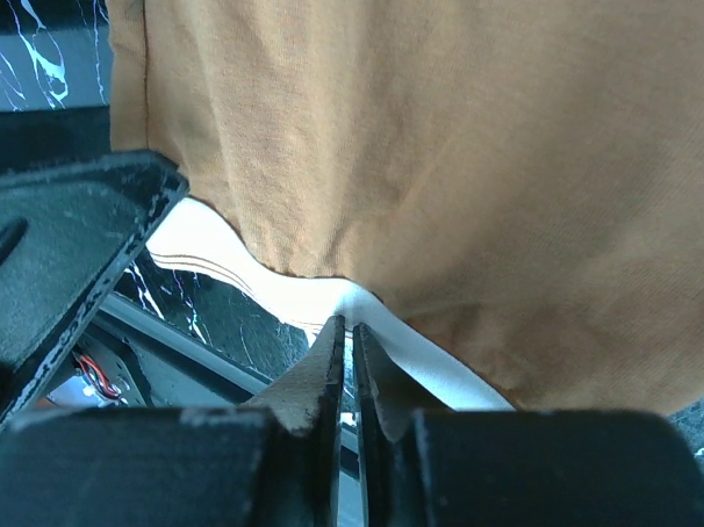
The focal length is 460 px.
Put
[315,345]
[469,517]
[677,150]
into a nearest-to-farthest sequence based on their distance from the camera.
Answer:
[469,517]
[677,150]
[315,345]

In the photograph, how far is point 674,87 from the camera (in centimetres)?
7.3

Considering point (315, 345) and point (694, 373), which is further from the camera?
point (315, 345)

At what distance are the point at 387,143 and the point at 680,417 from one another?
9.4 cm

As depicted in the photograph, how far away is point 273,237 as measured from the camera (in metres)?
0.143

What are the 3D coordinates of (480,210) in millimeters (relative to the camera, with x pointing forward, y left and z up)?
(100, -28, 12)

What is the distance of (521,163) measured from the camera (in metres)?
0.091

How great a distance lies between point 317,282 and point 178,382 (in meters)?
0.192

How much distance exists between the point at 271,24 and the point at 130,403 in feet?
1.097

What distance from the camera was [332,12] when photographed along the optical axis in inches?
3.89

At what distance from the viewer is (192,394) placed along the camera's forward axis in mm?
287

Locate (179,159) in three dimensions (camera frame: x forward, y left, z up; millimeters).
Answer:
(154, 58, 35)

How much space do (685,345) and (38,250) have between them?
0.467 feet

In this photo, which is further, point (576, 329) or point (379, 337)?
point (379, 337)

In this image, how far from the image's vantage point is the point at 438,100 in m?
0.097

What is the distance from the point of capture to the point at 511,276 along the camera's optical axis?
0.338 feet

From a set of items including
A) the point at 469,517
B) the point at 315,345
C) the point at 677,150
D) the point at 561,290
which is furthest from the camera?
the point at 315,345

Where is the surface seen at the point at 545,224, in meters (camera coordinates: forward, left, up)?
(0.094, -0.040, 0.008)

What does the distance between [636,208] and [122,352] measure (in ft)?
1.039

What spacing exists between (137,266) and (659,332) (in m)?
0.224

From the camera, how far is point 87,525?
3.0cm

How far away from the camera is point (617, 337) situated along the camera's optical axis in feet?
0.317

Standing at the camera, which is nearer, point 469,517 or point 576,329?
point 469,517
